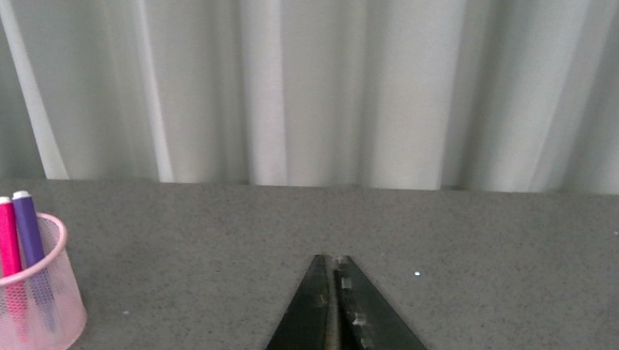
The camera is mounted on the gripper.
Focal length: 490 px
[request] Looking at this photo, what's the depth of the spot at pixel <513, 195>?
[reply] ~25.6 inches.
[request] Looking at this photo, what's the depth of the spot at pixel <397, 127>?
[reply] ~24.4 inches.
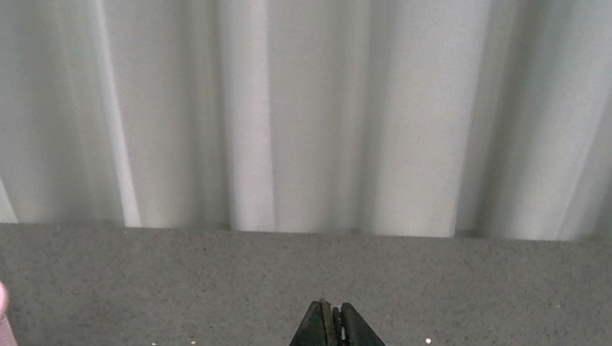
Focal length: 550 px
[request] Looking at this photo, what's the depth of the spot at pixel <607, 200>?
[reply] ~25.6 inches.
[request] Looking at this photo, what's the depth of the spot at pixel <274, 300>?
[reply] ~20.2 inches.
